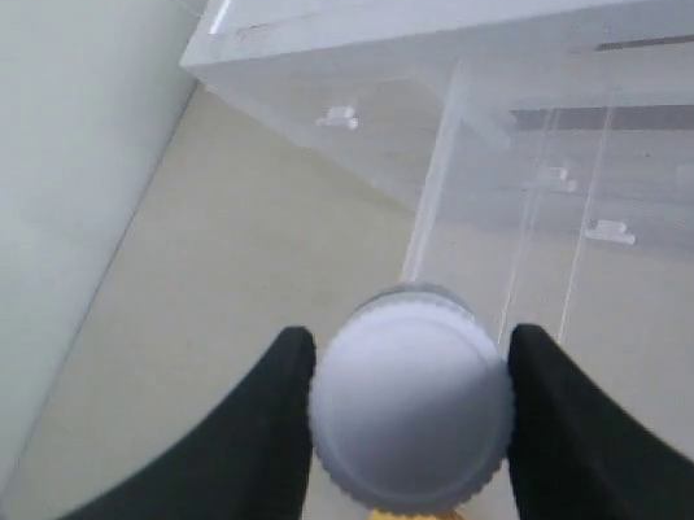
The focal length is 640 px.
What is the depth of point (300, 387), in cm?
10.0
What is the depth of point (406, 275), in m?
0.224
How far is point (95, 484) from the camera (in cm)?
68.6
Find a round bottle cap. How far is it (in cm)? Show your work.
Position in the image: (410, 407)
Opposite edges: (336, 482), (485, 333)
Size in pixels = √((485 − 336)² + (482 − 333)²) = 211 px
True size ≈ 3.4 cm
Depth = focal length × true size ÷ size in pixels = 640 × 3.4 ÷ 211 = 10.3 cm
